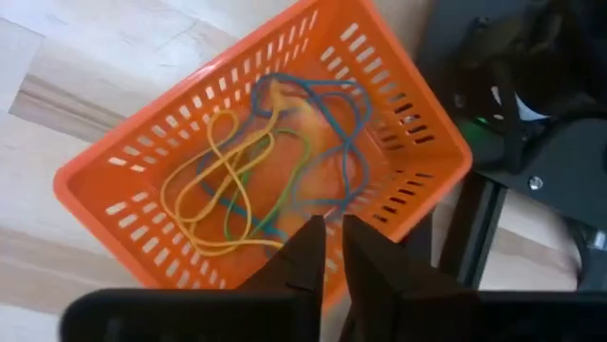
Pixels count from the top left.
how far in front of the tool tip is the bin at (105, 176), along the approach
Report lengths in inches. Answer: 1 inch
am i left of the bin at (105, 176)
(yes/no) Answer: No
